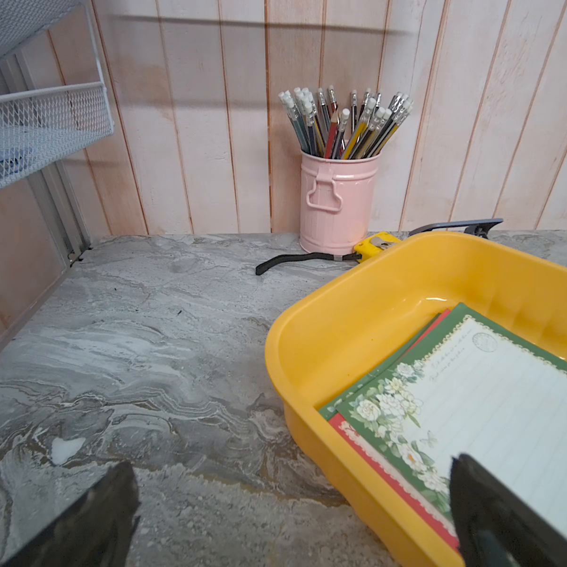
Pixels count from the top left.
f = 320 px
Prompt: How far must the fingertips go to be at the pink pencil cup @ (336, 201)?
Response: ~301 mm

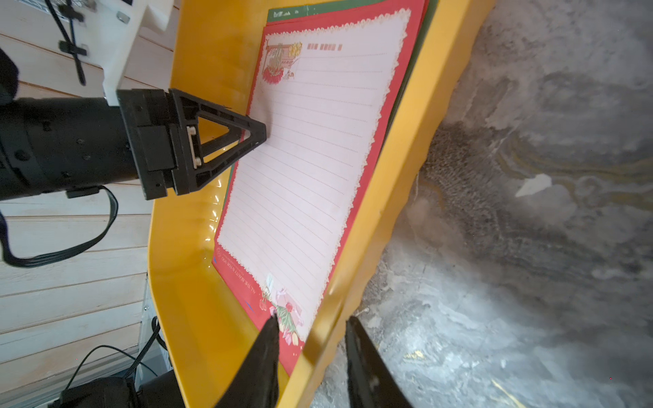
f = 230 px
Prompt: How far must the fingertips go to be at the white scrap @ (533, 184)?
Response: ~112 mm

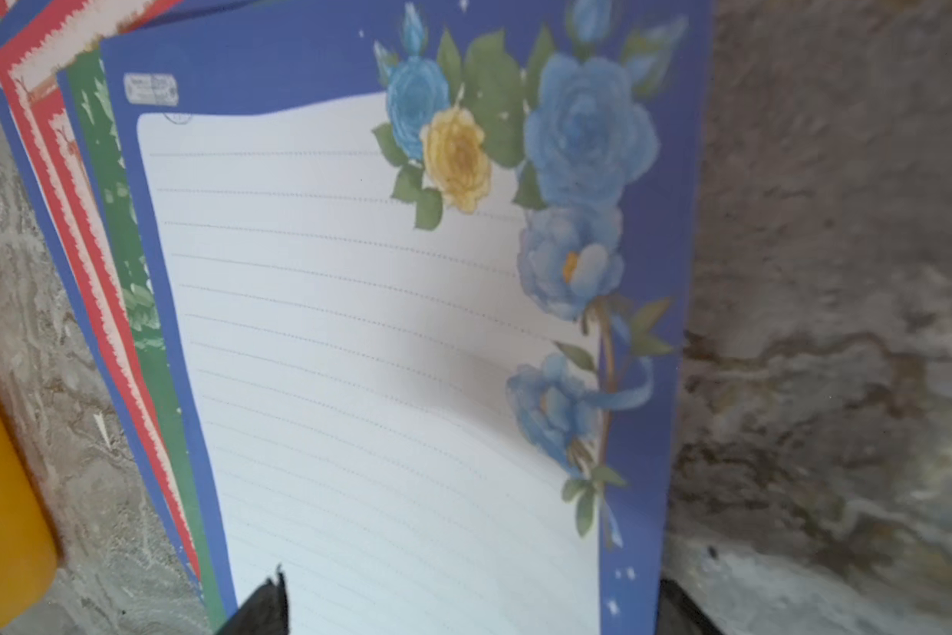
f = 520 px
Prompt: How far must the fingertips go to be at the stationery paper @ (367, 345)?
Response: ~65 mm

